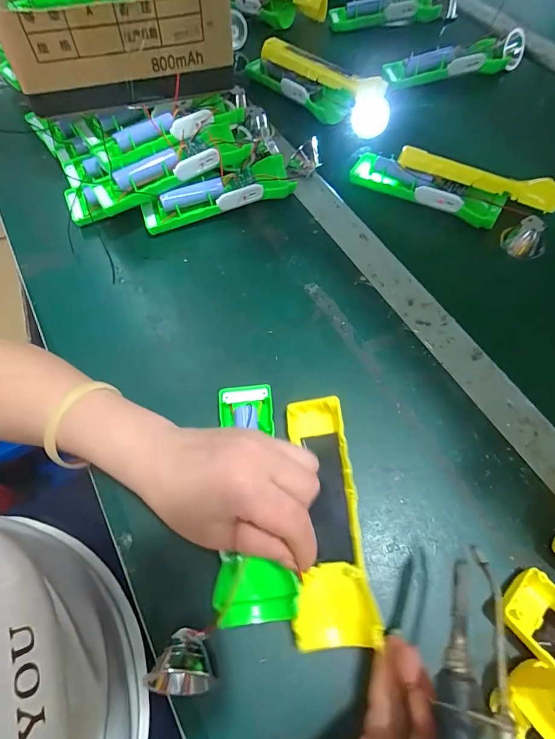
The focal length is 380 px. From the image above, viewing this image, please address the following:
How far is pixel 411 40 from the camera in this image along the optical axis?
2.119ft

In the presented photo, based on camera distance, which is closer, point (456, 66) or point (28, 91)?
point (28, 91)

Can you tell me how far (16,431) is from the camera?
0.28 meters

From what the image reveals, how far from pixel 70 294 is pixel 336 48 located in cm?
62.8

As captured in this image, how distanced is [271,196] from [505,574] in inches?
15.76

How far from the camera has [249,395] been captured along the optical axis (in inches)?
12.39

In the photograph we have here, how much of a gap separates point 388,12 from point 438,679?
817mm

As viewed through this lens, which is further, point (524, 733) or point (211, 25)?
point (211, 25)

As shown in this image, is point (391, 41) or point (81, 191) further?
point (391, 41)

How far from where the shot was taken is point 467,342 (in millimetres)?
347

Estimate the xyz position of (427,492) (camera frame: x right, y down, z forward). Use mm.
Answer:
(115, 94, 291)

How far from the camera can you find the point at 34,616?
190 millimetres

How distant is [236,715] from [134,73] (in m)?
0.54

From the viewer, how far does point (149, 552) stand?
280 mm

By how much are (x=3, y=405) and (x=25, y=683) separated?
0.553 ft

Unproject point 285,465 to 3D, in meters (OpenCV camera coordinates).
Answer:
(0.005, 0.056, 0.221)

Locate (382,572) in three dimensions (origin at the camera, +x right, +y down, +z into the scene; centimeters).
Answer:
(7.4, 14.3, 26.9)

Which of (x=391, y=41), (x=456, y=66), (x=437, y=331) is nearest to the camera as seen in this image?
(x=437, y=331)

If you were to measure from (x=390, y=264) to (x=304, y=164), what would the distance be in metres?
0.16

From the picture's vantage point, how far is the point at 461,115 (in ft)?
1.96

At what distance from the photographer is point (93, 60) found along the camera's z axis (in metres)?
0.36

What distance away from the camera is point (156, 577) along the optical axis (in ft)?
0.89

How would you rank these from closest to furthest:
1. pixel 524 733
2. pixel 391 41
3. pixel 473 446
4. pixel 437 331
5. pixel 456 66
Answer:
1. pixel 524 733
2. pixel 473 446
3. pixel 437 331
4. pixel 456 66
5. pixel 391 41
